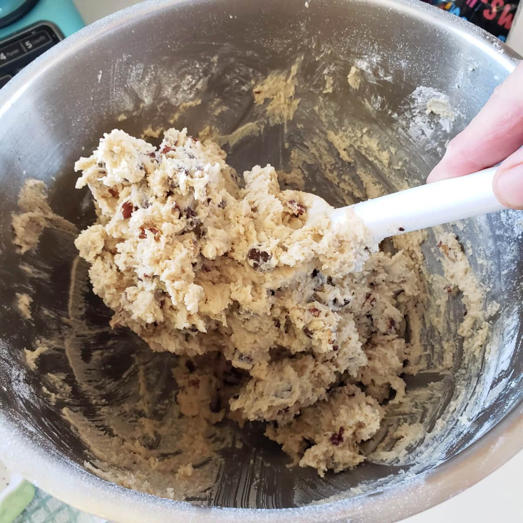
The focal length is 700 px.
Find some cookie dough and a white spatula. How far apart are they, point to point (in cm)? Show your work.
Cookie dough: at (248, 293), depth ≈ 33.4 cm
White spatula: at (421, 206), depth ≈ 30.9 cm
Offset in the image plane ≈ 8.6 cm
Depth offset = 33.4 - 30.9 = 2.5 cm
Total distance = sqrt(offset in the image plane^2 + depth offset^2) = sqrt(8.6^2 + 2.5^2) = 9.0 cm
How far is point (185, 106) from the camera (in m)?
0.39
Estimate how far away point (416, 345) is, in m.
0.40
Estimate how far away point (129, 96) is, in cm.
36.8
